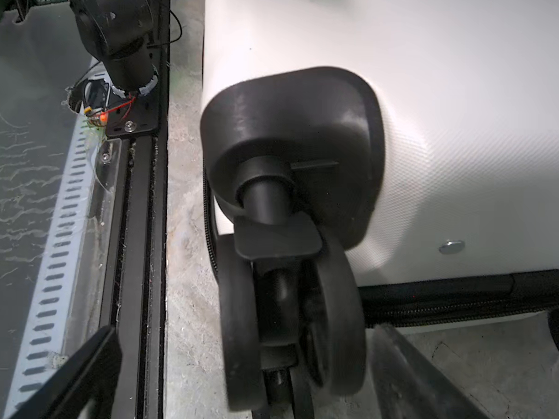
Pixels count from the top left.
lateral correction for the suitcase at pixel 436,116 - right
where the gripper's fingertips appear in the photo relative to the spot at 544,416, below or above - above
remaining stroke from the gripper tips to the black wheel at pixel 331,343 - 1 centimetre
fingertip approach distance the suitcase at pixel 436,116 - 6 centimetres
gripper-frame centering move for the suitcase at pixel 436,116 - 8 centimetres to the right, then 5 centimetres up
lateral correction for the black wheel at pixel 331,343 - right
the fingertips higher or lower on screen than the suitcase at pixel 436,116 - lower
